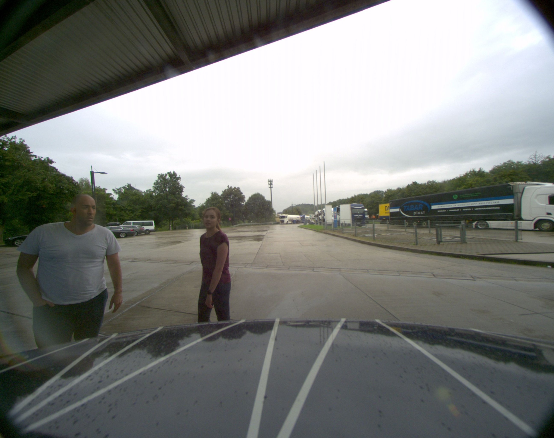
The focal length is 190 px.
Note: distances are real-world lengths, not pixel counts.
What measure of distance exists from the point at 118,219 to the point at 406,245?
44931 mm

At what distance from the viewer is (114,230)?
878 inches

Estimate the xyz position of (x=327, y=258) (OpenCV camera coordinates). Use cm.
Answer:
(208, 155, 813)

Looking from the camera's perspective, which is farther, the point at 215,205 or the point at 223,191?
the point at 223,191

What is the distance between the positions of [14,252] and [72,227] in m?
0.35

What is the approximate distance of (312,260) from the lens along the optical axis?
772 centimetres

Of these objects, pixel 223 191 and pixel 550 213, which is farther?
pixel 223 191

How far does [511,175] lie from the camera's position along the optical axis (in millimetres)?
34584

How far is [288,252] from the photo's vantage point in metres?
9.57

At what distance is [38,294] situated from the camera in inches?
56.7

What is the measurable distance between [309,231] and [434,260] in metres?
18.1

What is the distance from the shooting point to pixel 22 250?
4.67 feet

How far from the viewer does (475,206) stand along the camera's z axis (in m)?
18.9

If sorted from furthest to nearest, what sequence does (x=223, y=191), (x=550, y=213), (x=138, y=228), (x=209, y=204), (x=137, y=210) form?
(x=223, y=191) > (x=209, y=204) > (x=137, y=210) > (x=138, y=228) > (x=550, y=213)

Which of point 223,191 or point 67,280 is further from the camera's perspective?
point 223,191

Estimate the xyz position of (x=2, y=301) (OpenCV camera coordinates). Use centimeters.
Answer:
(-198, 58, 140)

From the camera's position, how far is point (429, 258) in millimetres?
7437

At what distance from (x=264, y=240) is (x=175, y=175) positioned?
38165 mm

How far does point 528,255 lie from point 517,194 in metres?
14.9

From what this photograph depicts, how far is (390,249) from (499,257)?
11.4 ft

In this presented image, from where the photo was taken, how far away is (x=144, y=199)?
1670 inches

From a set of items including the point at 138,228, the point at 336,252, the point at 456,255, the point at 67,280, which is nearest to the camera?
the point at 67,280

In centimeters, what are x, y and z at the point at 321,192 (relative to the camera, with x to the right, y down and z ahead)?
(711, -458, 3157)
